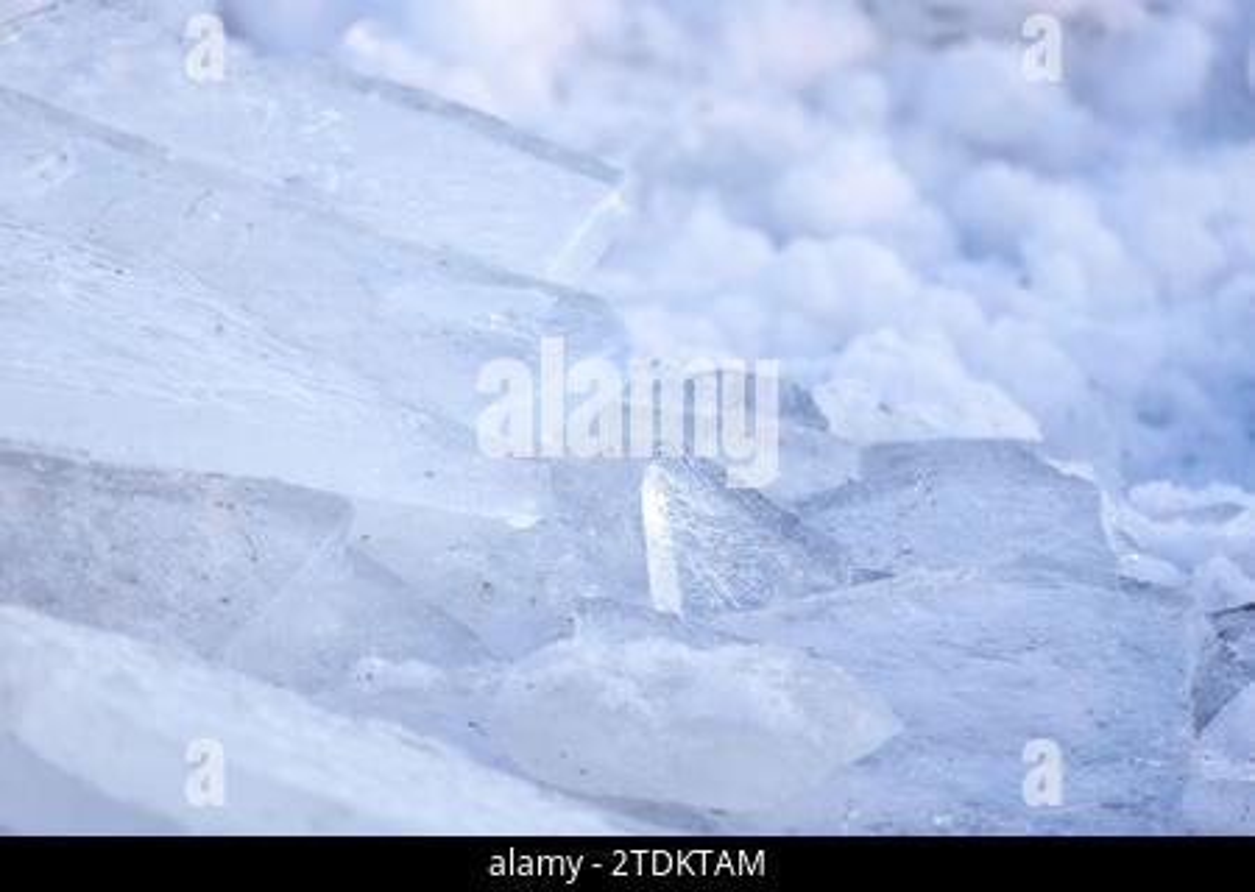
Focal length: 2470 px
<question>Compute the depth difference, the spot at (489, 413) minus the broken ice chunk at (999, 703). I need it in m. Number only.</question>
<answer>0.22</answer>
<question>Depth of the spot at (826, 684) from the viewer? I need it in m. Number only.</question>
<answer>1.31</answer>
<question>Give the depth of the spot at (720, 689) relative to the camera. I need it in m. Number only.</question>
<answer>1.29</answer>
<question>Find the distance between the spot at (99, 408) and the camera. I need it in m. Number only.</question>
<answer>1.40</answer>
